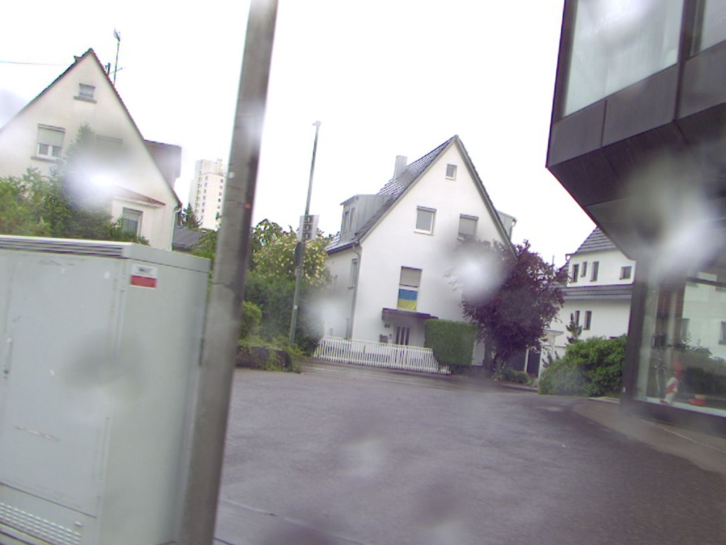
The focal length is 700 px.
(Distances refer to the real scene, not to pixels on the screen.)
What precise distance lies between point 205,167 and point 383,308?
30.4 metres

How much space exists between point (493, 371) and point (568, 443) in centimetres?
2521

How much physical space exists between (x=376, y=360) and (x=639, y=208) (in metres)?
21.2

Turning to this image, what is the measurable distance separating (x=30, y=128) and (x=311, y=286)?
13.2 m

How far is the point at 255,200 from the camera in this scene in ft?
11.1

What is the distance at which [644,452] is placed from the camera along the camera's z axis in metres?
7.87

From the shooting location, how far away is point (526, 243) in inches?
1375

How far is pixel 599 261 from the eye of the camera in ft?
139

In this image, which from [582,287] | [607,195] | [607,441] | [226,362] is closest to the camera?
[226,362]

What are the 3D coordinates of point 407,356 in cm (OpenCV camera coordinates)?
(199, 360, 3088)

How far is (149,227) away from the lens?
31101 millimetres

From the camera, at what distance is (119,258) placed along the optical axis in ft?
91.4

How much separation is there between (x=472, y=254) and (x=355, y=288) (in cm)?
611

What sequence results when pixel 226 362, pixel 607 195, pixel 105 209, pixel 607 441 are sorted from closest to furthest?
pixel 226 362
pixel 607 441
pixel 607 195
pixel 105 209

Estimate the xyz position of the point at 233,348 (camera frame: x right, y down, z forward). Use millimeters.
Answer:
(-620, 353, 3375)

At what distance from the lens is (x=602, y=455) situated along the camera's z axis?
746 cm

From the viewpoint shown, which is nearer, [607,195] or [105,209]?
[607,195]

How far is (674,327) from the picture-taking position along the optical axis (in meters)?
13.7

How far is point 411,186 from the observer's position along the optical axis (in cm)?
3431

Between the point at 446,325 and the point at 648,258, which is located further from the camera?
the point at 446,325

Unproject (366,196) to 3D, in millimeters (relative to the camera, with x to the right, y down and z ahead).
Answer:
(228, -3684, 36065)

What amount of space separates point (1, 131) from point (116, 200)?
5122mm

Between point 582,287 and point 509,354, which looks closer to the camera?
point 509,354
